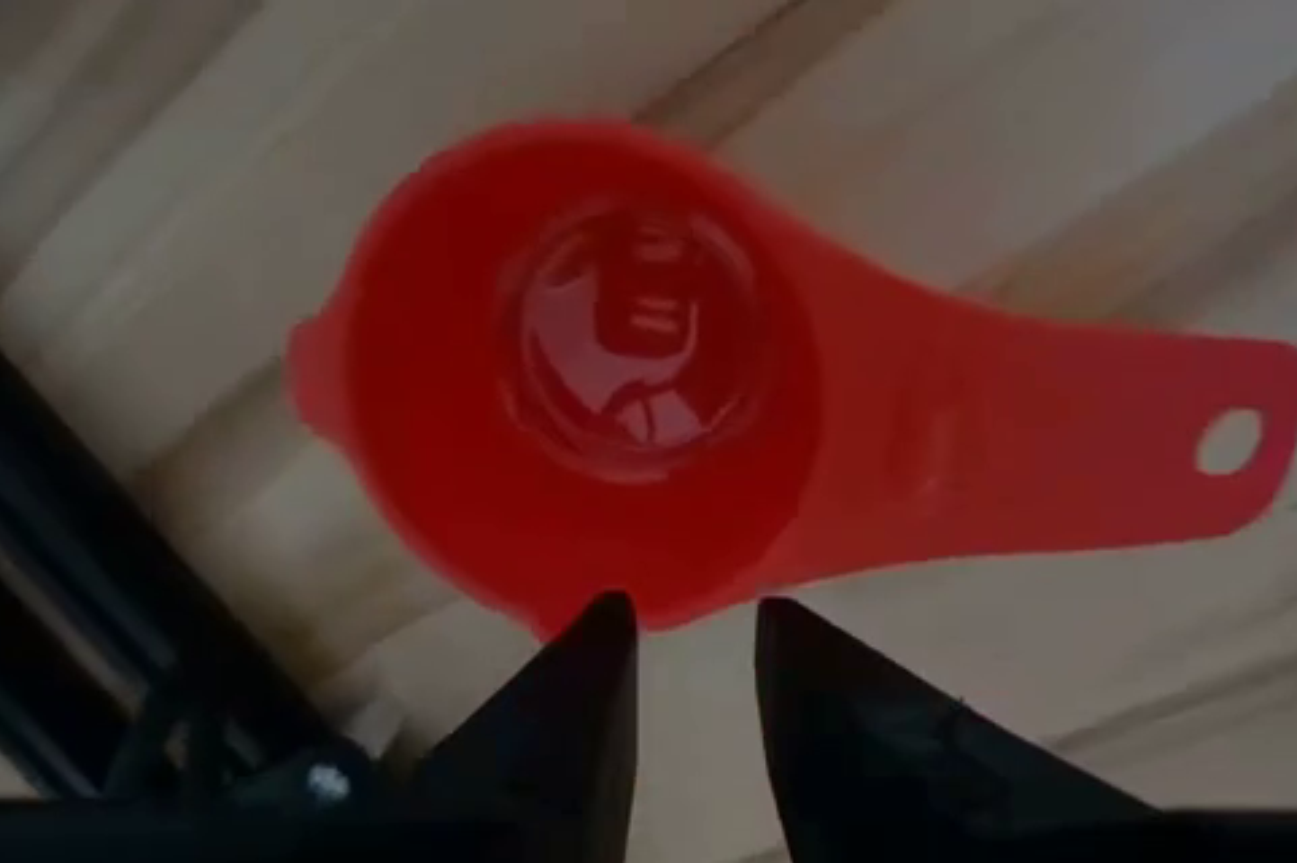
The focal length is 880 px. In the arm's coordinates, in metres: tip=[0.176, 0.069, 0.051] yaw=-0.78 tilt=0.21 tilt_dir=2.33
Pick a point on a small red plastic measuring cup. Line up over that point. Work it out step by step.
Small red plastic measuring cup: at (653, 405)
Going straight down, the gripper lands at: (758, 473)
Offset right in the image ≈ -0.020 m
Offset up in the image ≈ 0.016 m
Image right, in the arm's axes = (cos(yaw), sin(yaw)) = (cos(-0.78), sin(-0.78)) = (0.711, -0.703)
Image up, in the arm's axes = (-sin(yaw), cos(yaw)) = (0.703, 0.711)
Move = offset right × image right + offset up × image up = -0.020 × (0.711, -0.703) + 0.016 × (0.703, 0.711) = (-0.003, 0.025) m
Target = tip + move = (0.176, 0.069) + (-0.003, 0.025) = (0.173, 0.094) m
Distance to move = √((-0.003)² + 0.025²) = 0.025 m
Lined up to begin with (within 0.02 m)? 0.025 ≥ 0.02, so no
